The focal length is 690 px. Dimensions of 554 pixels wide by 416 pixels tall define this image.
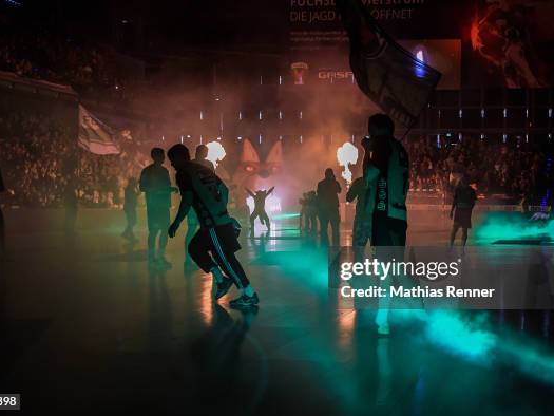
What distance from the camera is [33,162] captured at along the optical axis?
18638 millimetres

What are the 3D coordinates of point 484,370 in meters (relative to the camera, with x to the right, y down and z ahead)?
(1.44, 1.12, 4.79)

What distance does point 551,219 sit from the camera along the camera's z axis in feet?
61.7

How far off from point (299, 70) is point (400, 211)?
20.2 m

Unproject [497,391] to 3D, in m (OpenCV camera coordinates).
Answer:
(1.37, 1.14, 4.30)

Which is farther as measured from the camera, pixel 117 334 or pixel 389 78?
pixel 389 78

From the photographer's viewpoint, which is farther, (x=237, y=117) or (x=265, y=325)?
(x=237, y=117)

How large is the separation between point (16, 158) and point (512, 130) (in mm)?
25944

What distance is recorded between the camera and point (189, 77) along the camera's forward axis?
35.1m

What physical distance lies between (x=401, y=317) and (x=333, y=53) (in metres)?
19.5

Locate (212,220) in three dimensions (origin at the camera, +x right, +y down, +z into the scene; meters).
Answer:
(-0.69, 0.13, 7.36)

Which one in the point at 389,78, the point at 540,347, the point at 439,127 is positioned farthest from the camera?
the point at 439,127

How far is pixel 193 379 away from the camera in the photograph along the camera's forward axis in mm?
4522

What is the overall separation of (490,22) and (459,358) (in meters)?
21.4

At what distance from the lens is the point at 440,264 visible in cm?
782

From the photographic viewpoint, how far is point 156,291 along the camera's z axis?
838 cm

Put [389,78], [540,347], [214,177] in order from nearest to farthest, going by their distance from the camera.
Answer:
1. [540,347]
2. [214,177]
3. [389,78]

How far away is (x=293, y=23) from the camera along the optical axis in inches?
929

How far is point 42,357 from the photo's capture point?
5.06 metres

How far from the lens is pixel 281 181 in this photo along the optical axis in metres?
36.3

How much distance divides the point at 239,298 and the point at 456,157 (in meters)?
24.9

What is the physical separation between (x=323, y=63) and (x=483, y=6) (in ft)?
19.3

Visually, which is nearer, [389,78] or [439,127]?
[389,78]
